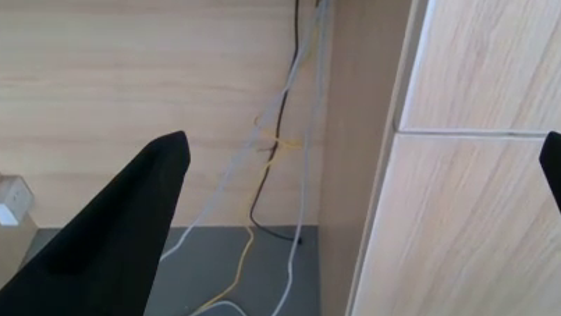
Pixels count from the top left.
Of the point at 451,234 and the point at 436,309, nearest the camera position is the point at 451,234.
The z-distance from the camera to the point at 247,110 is 974 mm.
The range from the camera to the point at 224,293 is 1121 mm.
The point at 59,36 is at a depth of 874 mm.
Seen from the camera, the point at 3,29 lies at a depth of 872 mm.
